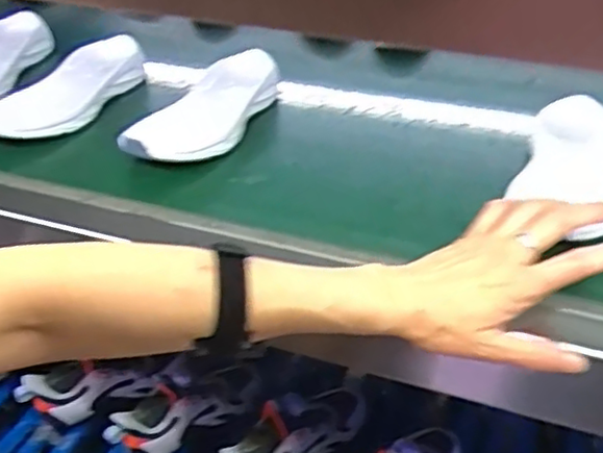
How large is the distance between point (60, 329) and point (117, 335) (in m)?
0.03

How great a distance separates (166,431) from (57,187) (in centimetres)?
35.3

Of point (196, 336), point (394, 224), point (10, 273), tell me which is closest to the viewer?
point (10, 273)

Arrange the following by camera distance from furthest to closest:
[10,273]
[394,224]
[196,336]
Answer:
[394,224] > [196,336] > [10,273]

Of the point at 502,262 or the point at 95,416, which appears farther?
the point at 95,416

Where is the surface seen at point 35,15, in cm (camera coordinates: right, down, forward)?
(-32.8, -26.0, 85.8)

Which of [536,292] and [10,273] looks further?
[536,292]

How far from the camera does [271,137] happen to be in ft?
2.23

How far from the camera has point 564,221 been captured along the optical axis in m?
0.43

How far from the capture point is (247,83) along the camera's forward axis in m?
0.73

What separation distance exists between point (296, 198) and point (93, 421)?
0.48 metres

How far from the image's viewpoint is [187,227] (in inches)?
22.06

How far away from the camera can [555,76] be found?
763mm

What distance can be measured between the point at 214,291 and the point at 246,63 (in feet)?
1.32

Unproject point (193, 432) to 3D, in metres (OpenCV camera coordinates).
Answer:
(-0.140, 0.268, 0.868)

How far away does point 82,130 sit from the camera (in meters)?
0.70

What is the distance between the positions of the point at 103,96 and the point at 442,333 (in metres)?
0.47

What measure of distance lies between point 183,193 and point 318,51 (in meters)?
0.30

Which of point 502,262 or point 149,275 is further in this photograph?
point 502,262

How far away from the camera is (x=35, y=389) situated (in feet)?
2.78

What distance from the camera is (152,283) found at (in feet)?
1.28

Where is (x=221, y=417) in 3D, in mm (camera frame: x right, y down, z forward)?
(-105, 250, 879)

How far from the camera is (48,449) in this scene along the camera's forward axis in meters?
0.86
